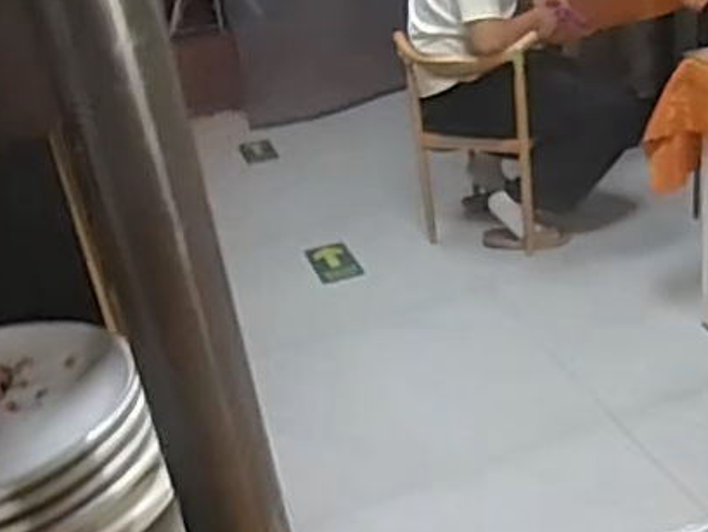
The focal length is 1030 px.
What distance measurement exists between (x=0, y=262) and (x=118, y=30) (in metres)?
0.34

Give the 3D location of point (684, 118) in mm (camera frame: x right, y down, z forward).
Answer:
(814, -363, 2477)

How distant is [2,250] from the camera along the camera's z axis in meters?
0.61

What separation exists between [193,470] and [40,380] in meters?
0.24

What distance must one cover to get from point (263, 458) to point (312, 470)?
1.80 meters

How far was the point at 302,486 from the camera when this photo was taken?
7.014ft

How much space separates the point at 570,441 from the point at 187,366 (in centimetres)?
174.6

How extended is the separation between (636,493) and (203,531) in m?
1.70

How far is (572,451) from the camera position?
1991 mm

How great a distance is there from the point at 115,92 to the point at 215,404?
0.11m

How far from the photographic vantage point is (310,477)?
213.8 cm

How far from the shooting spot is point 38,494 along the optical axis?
1.553 ft

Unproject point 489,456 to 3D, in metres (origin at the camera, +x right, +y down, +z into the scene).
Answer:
(0.268, 0.378, 2.014)

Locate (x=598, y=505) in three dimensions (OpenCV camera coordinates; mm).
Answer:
(470, 461, 1937)

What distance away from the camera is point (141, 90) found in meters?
0.31

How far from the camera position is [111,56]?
1.006ft

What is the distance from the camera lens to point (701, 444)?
7.825ft

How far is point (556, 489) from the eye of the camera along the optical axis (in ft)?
6.45
